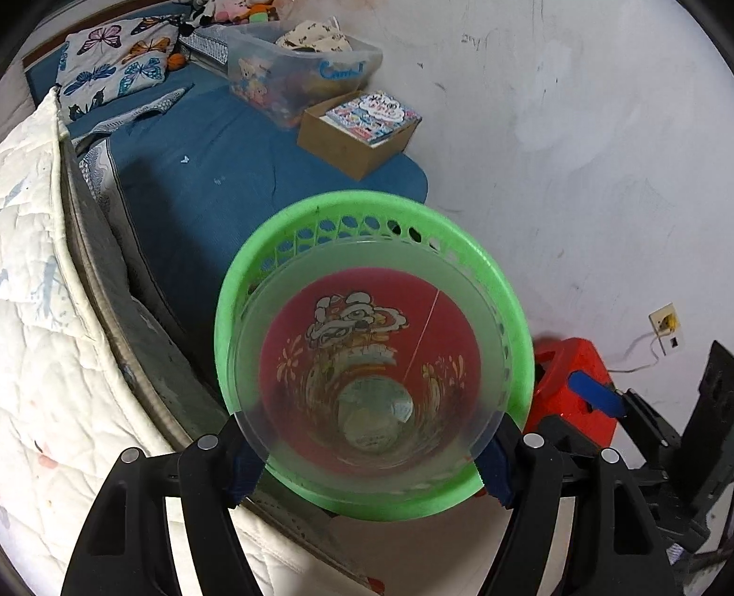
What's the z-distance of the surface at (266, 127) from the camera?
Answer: ~65.6 cm.
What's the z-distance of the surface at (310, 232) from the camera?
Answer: ~25.0 cm.
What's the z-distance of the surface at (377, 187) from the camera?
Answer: ~68.0 cm.
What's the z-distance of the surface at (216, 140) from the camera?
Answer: ~58.7 cm.
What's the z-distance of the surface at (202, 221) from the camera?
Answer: ~49.1 cm.
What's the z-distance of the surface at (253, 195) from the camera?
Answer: ~55.2 cm.
